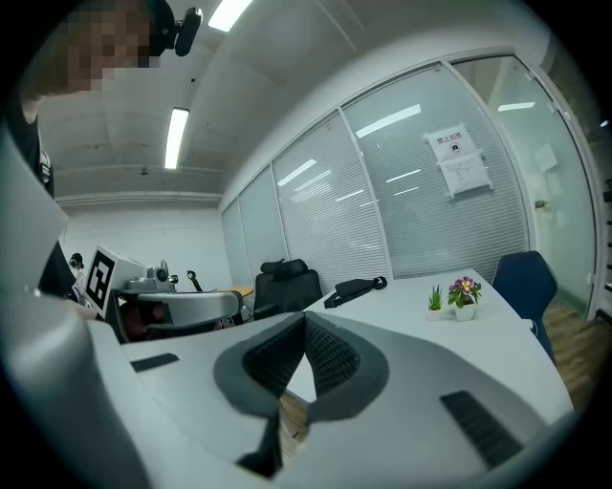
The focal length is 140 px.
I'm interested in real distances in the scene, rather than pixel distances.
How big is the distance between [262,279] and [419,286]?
4.844 ft

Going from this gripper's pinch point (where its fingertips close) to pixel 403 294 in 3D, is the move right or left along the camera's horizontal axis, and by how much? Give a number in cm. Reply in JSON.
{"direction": "right", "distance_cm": 54.1}

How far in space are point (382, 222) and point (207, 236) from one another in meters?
3.455

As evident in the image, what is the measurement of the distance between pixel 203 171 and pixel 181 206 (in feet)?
3.121

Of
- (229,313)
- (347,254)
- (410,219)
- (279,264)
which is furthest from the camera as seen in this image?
(279,264)

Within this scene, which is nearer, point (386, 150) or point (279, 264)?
point (386, 150)

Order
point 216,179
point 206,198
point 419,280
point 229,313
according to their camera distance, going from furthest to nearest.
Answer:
point 216,179 > point 206,198 > point 419,280 > point 229,313

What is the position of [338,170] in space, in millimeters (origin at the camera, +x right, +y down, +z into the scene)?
(291, -643, 1187)

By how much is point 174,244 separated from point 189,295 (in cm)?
354.7

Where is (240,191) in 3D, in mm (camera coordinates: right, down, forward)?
(-1163, -913, 2357)

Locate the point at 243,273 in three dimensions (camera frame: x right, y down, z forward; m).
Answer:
(-1.201, 0.590, 2.611)

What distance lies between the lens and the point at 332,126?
1163 millimetres

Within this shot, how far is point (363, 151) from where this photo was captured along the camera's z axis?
1020 mm

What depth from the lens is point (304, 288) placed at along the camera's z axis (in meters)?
1.331

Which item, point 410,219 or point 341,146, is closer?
point 410,219

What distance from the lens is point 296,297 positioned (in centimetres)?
129.4

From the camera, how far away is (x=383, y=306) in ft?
2.102

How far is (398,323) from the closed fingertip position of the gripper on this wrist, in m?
0.577

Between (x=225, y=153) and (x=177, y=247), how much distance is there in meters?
2.286

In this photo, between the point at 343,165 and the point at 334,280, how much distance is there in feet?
3.435

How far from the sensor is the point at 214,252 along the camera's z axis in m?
2.998

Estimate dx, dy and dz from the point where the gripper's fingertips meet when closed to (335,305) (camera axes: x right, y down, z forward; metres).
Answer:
(0.173, 0.304, 0.673)

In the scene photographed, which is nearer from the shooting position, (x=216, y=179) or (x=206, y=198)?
(x=206, y=198)

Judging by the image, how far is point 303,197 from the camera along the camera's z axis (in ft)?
4.857

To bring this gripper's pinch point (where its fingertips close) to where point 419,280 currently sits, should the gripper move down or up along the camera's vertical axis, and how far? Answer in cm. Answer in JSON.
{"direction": "down", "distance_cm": 19.2}

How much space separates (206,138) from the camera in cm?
208.8

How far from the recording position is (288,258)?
1.706m
